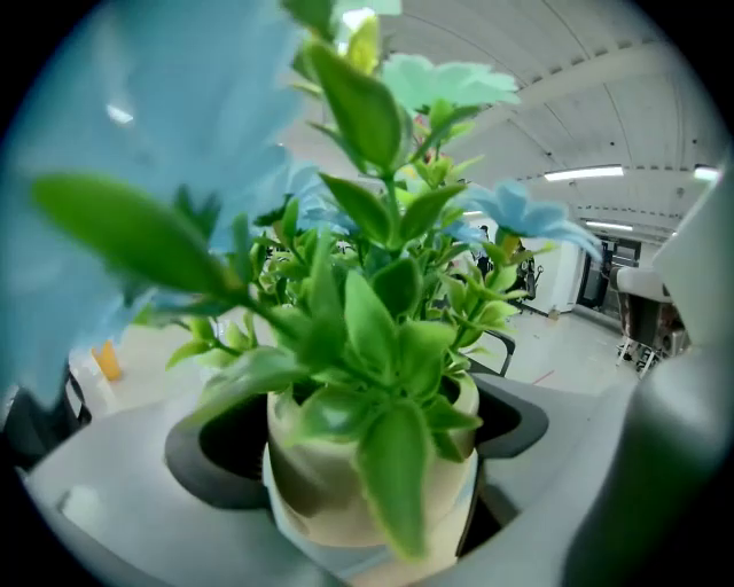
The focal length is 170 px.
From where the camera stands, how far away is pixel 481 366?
0.83m

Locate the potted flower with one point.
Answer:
(380, 345)
